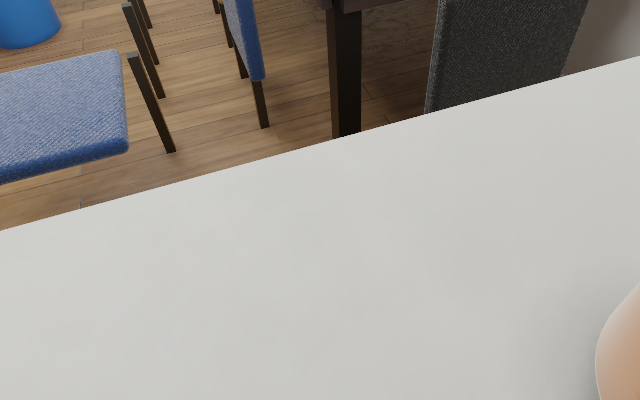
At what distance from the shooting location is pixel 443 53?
3.880 feet

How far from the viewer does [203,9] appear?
2.58 m

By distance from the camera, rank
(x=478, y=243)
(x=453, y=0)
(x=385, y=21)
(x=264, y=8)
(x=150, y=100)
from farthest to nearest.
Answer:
(x=264, y=8), (x=385, y=21), (x=150, y=100), (x=453, y=0), (x=478, y=243)

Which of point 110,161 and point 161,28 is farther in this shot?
point 161,28

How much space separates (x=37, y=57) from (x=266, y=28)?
117.6cm

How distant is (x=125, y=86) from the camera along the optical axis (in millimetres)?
2124

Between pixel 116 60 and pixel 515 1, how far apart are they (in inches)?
43.16

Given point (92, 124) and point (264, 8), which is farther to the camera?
point (264, 8)

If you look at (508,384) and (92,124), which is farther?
(92,124)

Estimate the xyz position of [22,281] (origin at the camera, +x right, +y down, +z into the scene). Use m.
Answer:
(-0.176, 0.048, 0.272)

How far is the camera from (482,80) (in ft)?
4.24

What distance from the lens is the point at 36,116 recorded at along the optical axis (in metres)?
1.17

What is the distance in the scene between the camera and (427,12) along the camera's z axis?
2404 mm

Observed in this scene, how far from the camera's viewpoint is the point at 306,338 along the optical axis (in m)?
0.24

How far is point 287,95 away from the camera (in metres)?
2.00

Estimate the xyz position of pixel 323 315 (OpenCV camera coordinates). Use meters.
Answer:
(0.002, 0.062, 0.245)

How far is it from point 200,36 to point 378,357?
2435 mm

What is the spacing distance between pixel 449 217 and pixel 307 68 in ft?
6.41

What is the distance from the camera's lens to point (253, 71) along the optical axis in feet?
5.42

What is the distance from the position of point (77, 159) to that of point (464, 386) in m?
1.09

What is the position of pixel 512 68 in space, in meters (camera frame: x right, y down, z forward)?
(0.543, -0.371, 1.296)

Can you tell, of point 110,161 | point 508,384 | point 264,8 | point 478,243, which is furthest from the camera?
point 264,8

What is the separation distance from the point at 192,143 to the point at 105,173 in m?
0.34
